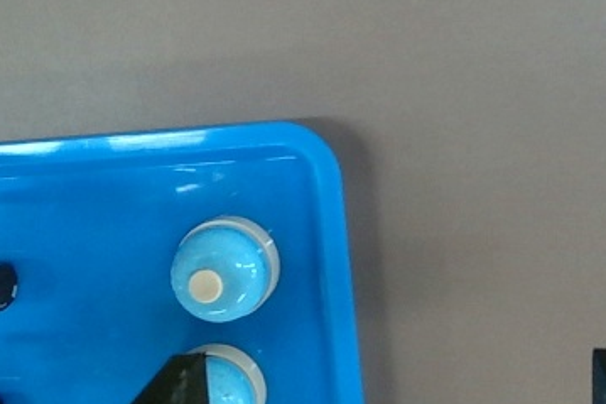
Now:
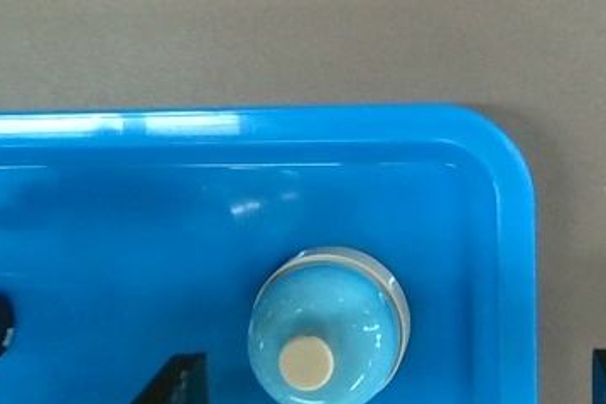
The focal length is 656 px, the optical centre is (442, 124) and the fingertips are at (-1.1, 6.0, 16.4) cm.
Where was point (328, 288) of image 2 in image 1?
[220, 241]
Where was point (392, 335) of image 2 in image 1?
[264, 270]
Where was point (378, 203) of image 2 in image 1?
[255, 187]
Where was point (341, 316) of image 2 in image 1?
[227, 258]
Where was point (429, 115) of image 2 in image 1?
[276, 129]
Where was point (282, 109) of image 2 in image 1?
[185, 129]
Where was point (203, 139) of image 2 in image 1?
[133, 152]
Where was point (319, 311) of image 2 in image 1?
[213, 255]
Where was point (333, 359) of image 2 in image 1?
[221, 283]
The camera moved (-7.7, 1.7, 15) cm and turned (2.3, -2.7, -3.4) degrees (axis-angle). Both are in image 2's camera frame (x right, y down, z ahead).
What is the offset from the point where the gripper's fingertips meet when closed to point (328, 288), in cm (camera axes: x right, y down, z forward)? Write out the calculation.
In image 1: (220, 241)
Lens distortion: small
With the camera's turn undone = (220, 241) rotated by (-2.3, 2.7, 3.4) degrees = (245, 254)
Parallax in x = 245 - 328 = -83 px
Pixels from centre = 245 - 442 = -197 px
Depth = (focal length * move right - pixels from centre * move ahead) / parallax = (656 * (-7.7) - (-197) * 15) / (-83) = (-5051.2 - (-2955)) / (-83) = -2096.2 / (-83) = 25.3 cm
Right of the camera = (x - centre x) * depth / focal length = (328 - 442) * 25.3 / 656 = -4.4 cm
Down from the camera = (y - centre y) * depth / focal length = (288 - 124) * 25.3 / 656 = 6.3 cm
From the fingertips = (right, down, depth) - fingertips = (-4.4, 6.3, 25.3) - (-1.1, 6.0, 16.4) = (-3.3, 0.3, 8.9) cm
Between the fingers? no
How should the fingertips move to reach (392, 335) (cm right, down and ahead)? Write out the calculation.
In image 1: (264, 270)
Lens distortion: small
With the camera's turn undone = (264, 270) rotated by (-2.3, 2.7, 3.4) degrees = (286, 286)
Parallax in x = 286 - 392 = -106 px
Pixels from centre = 286 - 442 = -156 px
Depth = (focal length * move right - pixels from centre * move ahead) / parallax = (656 * (-7.7) - (-156) * 15) / (-106) = (-5051.2 - (-2340)) / (-106) = -2711.2 / (-106) = 25.6 cm
Right of the camera = (x - centre x) * depth / focal length = (392 - 442) * 25.6 / 656 = -2.0 cm
Down from the camera = (y - centre y) * depth / focal length = (335 - 124) * 25.6 / 656 = 8.2 cm
From the fingertips = (right, down, depth) - fingertips = (-2.0, 8.2, 25.6) - (-1.1, 6.0, 16.4) = (-0.9, 2.2, 9.2) cm
Between the fingers? no
